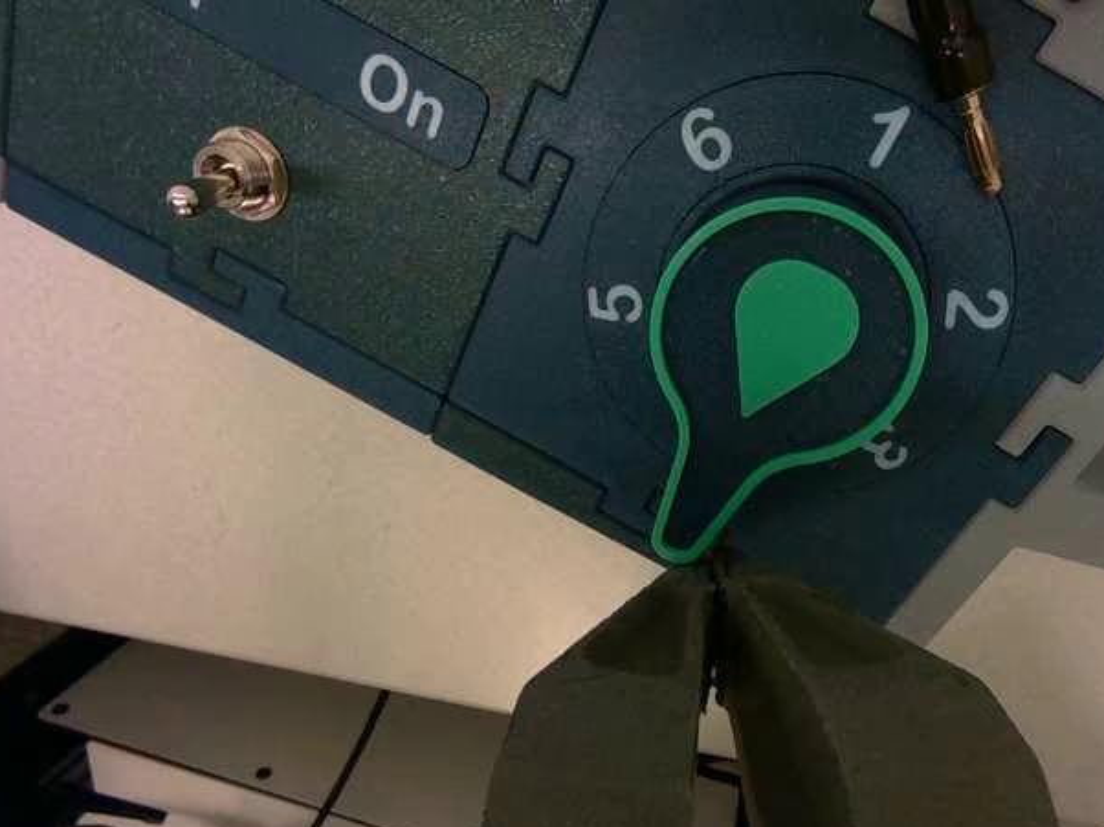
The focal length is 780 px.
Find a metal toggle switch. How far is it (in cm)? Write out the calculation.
Pixel: (239, 184)
Edges: (226, 210), (230, 128)
Span in the image = √((230 − 226)² + (210 − 128)²) = 82 px
Real span ≈ 1.5 cm
Depth = focal length × real span / span in the image = 780 × 1.5 / 82 = 14.3 cm
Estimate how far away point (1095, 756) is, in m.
0.268
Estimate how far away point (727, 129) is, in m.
0.126
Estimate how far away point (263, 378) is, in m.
0.269
